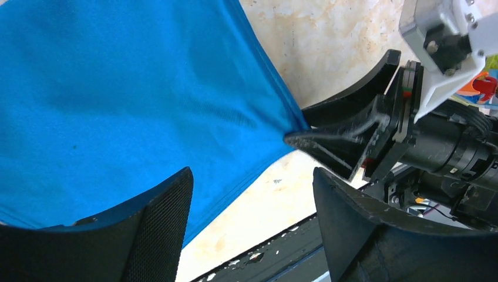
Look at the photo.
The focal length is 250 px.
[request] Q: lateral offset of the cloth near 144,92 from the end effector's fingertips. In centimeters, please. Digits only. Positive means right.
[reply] -9.3
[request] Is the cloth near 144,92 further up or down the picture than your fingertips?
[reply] up
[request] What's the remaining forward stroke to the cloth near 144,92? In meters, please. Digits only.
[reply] 0.089
